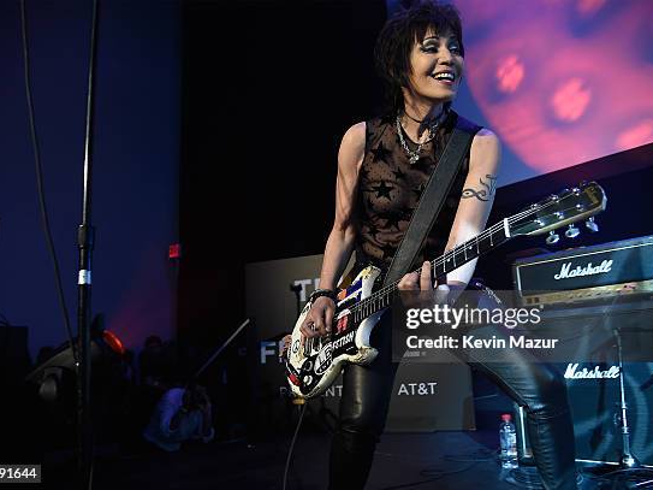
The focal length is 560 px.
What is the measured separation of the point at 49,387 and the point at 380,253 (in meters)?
1.21

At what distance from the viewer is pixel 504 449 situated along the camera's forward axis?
3.70 meters

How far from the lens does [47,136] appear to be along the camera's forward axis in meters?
5.70

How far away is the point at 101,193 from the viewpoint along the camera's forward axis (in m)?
6.37

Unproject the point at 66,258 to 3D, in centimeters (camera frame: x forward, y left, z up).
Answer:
(575, 267, -14)

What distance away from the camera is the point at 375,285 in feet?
6.54

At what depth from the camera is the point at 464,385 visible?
4.87m

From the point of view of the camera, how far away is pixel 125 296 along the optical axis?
650 centimetres

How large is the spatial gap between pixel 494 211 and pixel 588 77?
1563 millimetres

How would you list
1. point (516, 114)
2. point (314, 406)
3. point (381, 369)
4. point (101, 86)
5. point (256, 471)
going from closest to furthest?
point (381, 369) → point (256, 471) → point (516, 114) → point (314, 406) → point (101, 86)

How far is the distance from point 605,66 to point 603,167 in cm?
76

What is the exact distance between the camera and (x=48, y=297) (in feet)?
18.0

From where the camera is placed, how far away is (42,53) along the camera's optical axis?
570cm

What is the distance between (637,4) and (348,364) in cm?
330

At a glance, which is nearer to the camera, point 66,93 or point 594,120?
point 594,120

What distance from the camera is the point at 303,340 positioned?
2.21m

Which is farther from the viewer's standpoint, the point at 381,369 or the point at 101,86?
the point at 101,86

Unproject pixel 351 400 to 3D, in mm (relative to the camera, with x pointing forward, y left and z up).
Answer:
(1826, -83, -507)

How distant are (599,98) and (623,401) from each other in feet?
6.44

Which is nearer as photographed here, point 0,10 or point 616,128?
point 616,128

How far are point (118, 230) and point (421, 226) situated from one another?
5.30m

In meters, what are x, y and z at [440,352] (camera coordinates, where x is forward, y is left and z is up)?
(4.62, -0.94, -0.88)

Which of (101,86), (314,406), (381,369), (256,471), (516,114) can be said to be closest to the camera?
(381,369)
